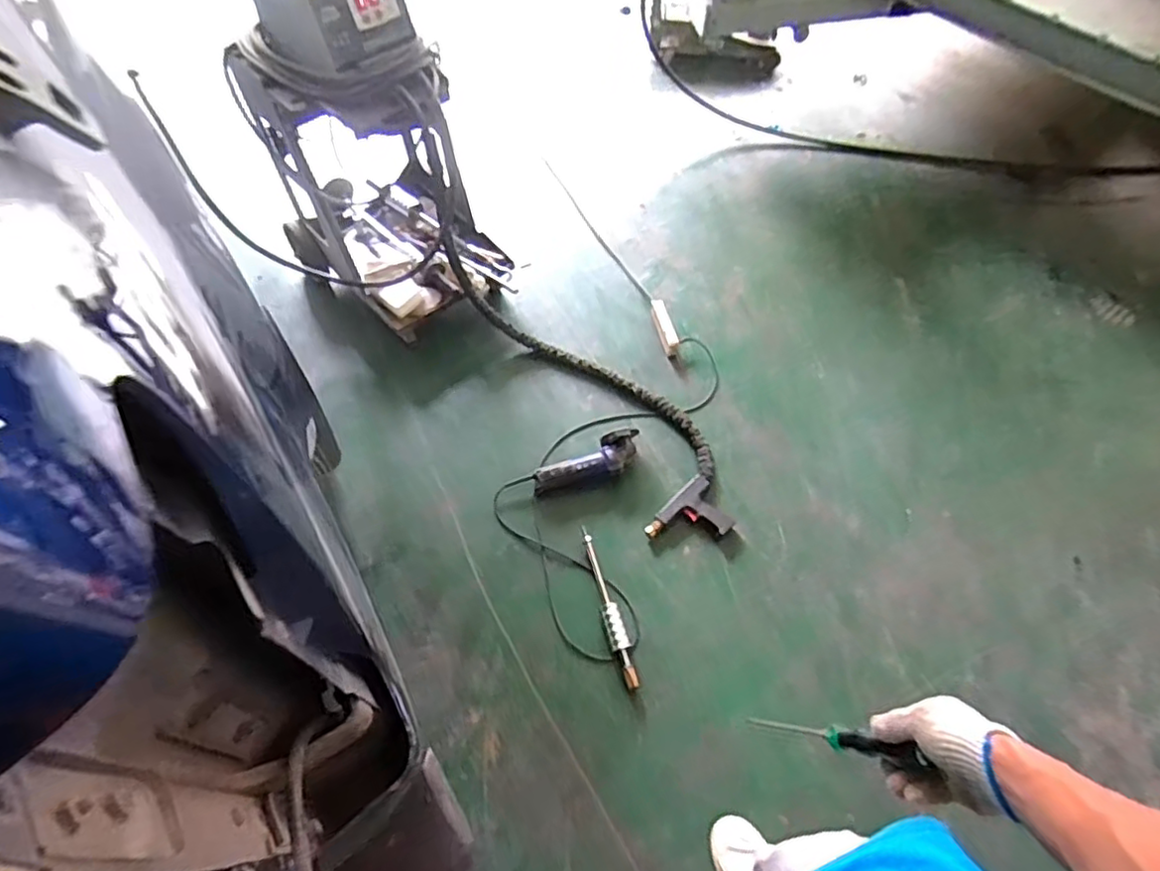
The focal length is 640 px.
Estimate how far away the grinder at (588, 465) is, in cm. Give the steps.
Opposite edges: (534, 494), (635, 443)
Actual size ≈ 28.3 cm
Size in pixels = sqrt((635 - 534)^2 + (494 - 443)^2) = 113 px
Depth = focal length * actual size / size in pixels = 640 * 28.3 / 113 = 160.3 cm
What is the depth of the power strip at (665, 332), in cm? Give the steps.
Opposite edges: (654, 298), (675, 357)
Actual size ≈ 18.1 cm
Size in pixels = sqrt((675 - 654)^2 + (357 - 298)^2) = 63 px
Depth = focal length * actual size / size in pixels = 640 * 18.1 / 63 = 183.9 cm
